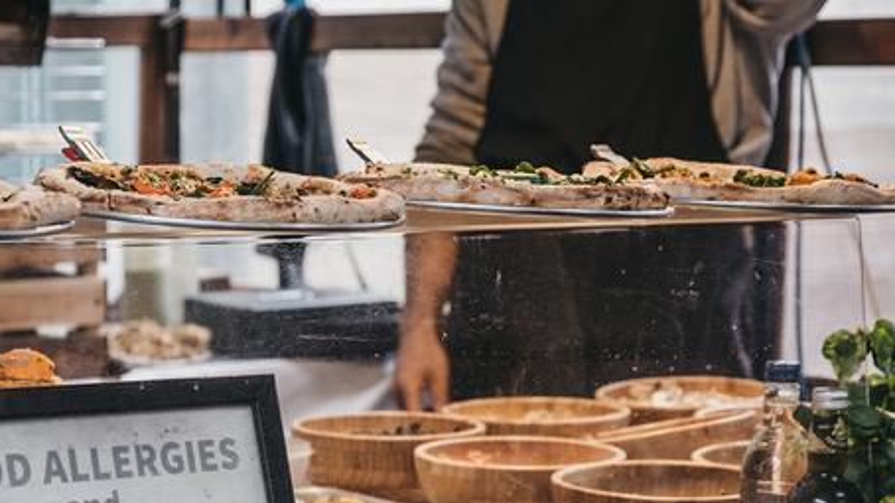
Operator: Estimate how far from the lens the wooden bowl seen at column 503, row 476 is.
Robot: 174.8 centimetres
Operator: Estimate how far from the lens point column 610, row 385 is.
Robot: 182.7 centimetres
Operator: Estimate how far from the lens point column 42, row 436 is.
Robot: 128.7 centimetres
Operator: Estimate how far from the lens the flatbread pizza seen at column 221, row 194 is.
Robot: 147.9 centimetres
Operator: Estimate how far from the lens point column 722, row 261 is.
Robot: 179.4 centimetres
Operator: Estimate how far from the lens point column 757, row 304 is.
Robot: 181.4 centimetres
